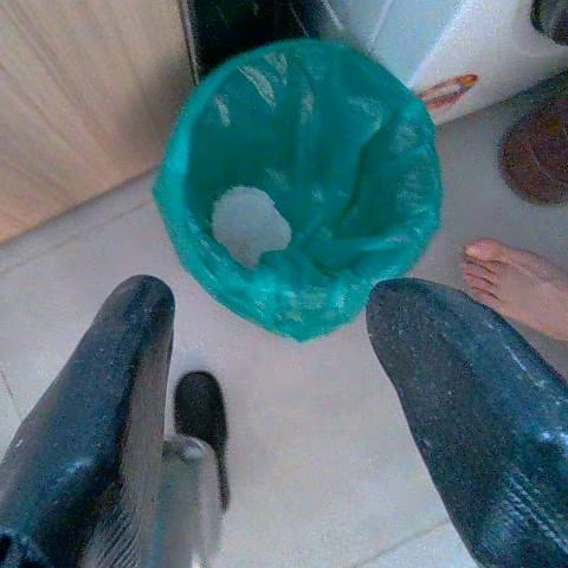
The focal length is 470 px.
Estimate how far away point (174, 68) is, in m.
0.49
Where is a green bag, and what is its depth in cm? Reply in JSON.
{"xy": [302, 121], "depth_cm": 52.1}
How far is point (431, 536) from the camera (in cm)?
63.7
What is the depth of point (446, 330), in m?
0.07
